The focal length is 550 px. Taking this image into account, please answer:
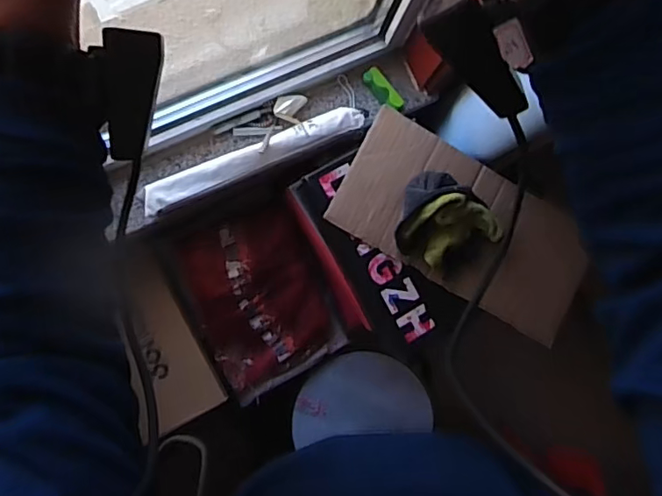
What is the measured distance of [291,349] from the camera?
1.009m

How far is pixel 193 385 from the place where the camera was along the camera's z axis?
935 millimetres

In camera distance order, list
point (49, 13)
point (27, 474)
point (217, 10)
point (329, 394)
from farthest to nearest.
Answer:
point (329, 394) > point (217, 10) > point (49, 13) > point (27, 474)

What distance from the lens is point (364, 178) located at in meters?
0.762

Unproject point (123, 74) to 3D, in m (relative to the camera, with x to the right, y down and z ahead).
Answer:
(-0.113, -0.094, 0.295)

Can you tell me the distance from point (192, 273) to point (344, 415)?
410 mm

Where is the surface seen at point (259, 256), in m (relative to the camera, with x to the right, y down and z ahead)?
(-0.124, 0.015, 0.957)

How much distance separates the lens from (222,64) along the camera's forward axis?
0.845 m

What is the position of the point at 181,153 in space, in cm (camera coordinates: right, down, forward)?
(-22.6, -14.3, 82.8)

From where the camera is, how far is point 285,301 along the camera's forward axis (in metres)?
0.987

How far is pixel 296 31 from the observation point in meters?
0.890

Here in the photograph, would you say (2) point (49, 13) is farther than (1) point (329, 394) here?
No

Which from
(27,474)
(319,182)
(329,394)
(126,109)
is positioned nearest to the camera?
(27,474)

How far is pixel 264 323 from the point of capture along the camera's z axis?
98.3 centimetres

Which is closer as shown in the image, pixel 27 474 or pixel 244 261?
pixel 27 474

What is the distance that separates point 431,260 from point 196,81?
0.456 metres

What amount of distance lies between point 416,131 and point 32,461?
0.659 m

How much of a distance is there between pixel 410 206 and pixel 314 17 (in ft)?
1.280

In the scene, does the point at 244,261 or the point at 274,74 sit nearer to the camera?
the point at 274,74

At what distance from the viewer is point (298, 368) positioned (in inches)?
40.46

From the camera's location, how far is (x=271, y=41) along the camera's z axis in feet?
2.842

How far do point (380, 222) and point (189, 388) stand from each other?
449 mm

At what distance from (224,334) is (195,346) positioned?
0.057 metres
